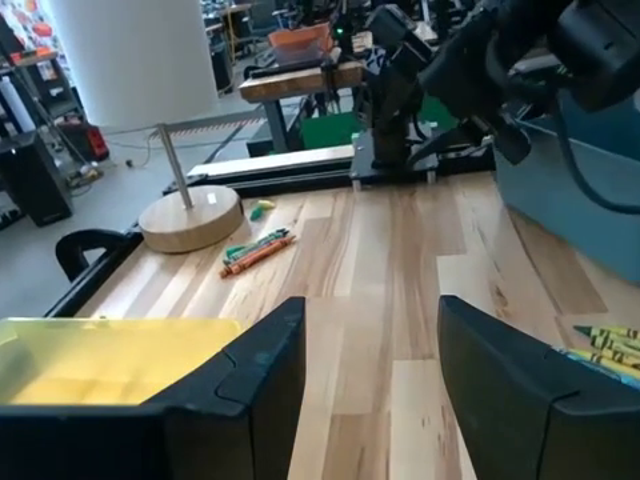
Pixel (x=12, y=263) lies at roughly 111 in from the camera.
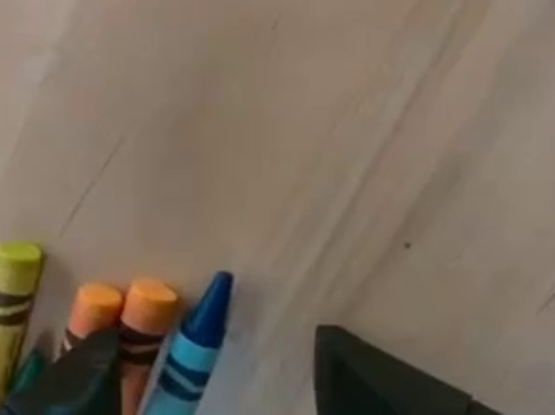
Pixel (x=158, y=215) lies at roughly 4 in from the camera.
